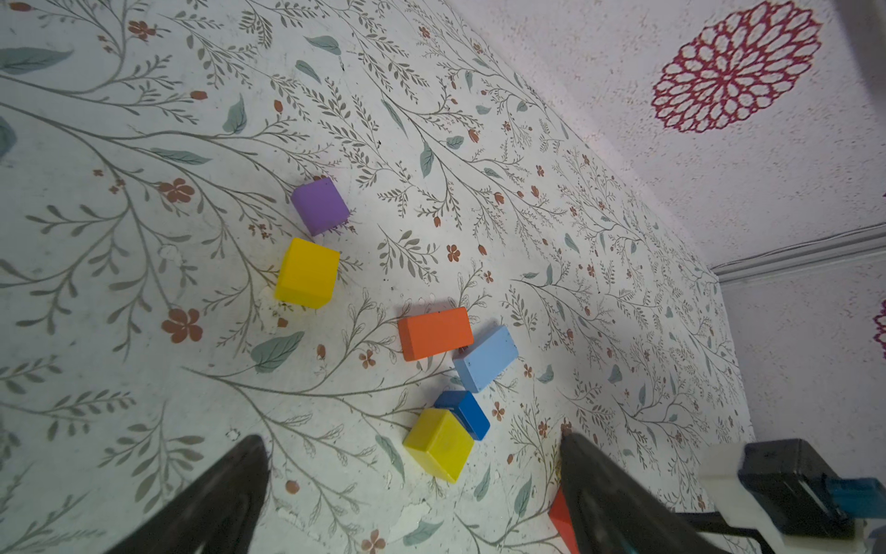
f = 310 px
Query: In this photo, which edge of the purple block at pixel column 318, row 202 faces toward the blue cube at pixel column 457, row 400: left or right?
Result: right
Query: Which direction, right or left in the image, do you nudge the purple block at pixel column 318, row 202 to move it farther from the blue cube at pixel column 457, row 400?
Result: left
